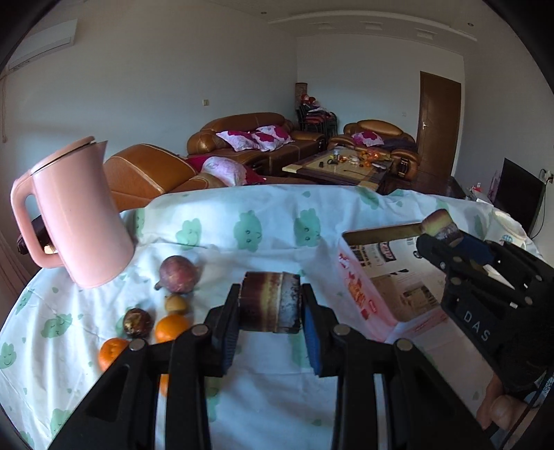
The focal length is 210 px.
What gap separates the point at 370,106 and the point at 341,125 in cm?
77.3

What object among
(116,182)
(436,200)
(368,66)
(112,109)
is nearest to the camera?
(436,200)

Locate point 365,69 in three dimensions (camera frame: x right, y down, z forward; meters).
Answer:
(1.879, -3.314, 2.877)

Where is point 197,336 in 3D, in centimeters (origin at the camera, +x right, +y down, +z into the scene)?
(-2.7, 3.7, 7.0)

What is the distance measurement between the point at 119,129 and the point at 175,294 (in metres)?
2.284

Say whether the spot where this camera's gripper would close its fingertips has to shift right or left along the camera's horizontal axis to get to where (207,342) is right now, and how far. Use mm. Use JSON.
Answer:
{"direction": "left", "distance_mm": 24}

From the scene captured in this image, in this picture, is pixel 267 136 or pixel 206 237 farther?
pixel 267 136

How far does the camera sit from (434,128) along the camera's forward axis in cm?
278.1

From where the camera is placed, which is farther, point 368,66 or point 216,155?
point 368,66

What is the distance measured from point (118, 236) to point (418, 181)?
390.4cm

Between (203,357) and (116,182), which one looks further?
(116,182)

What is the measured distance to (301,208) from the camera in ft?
1.072

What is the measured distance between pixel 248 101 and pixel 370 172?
7.835 ft

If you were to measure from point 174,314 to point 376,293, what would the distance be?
0.205 m

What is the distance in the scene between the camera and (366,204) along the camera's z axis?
1.047ft

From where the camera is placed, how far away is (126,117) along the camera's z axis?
5.099 feet

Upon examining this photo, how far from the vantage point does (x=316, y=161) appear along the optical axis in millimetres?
1864

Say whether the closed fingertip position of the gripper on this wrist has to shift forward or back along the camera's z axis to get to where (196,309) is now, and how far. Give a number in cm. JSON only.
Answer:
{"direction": "forward", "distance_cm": 9.5}

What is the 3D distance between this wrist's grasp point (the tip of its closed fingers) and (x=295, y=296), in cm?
3.4

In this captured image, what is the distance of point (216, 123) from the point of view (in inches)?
94.63

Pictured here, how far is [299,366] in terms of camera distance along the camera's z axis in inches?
6.65

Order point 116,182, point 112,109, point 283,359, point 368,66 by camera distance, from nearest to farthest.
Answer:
point 283,359, point 116,182, point 112,109, point 368,66

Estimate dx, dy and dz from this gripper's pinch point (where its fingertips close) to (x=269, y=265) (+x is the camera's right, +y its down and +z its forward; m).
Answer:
(-0.001, 0.004, 0.152)

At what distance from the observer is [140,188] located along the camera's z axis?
1.024 metres

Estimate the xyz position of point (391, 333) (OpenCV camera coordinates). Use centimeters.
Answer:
(11.1, 8.9, 15.6)

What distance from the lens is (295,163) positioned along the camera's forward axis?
1792 millimetres

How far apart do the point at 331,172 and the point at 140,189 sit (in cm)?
138.7
